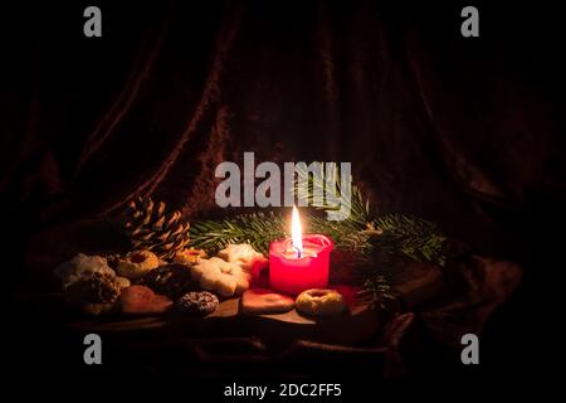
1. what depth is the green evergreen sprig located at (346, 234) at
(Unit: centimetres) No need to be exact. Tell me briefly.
The range from the camera to the green evergreen sprig located at (346, 234) is 101cm.
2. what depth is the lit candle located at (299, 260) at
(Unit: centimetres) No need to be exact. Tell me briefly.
The range from the camera to the lit candle located at (299, 260) is 91cm.
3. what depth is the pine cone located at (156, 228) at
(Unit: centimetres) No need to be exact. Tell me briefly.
The range from the camera to the pine cone located at (156, 228) is 99cm.
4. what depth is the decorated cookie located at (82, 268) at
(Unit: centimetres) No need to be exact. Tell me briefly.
The range from the camera to the decorated cookie located at (82, 268) is 94cm.
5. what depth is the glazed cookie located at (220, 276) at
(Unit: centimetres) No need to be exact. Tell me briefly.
The range from the camera to the glazed cookie located at (220, 276) is 91cm.
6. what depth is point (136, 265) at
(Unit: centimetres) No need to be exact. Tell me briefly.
The range from the camera to point (136, 265) is 94cm.
